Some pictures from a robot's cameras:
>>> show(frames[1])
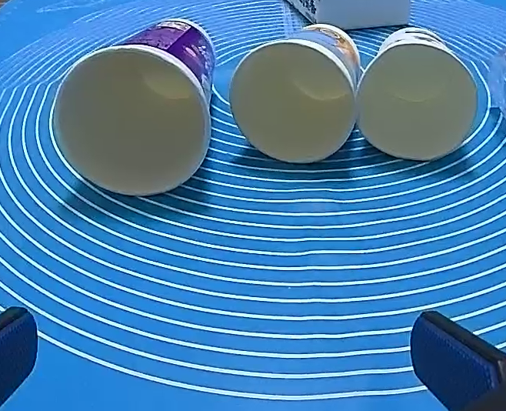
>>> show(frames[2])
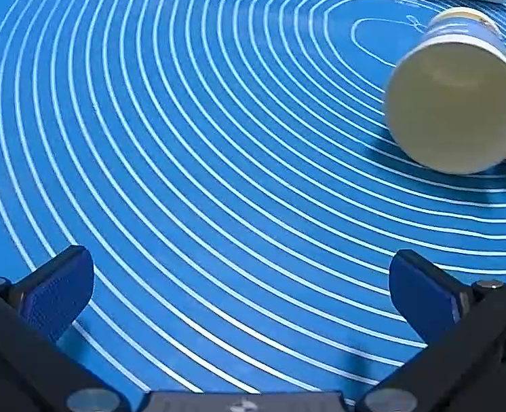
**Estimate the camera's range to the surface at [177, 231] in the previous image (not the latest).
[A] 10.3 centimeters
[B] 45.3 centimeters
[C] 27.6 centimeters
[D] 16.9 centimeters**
C

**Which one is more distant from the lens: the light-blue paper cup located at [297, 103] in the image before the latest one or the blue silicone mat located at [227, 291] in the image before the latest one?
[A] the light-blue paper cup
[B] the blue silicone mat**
A

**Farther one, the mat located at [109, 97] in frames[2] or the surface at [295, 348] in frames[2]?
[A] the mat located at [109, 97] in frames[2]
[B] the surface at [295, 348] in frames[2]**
A

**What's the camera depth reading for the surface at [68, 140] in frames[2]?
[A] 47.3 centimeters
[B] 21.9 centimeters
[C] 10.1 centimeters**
B

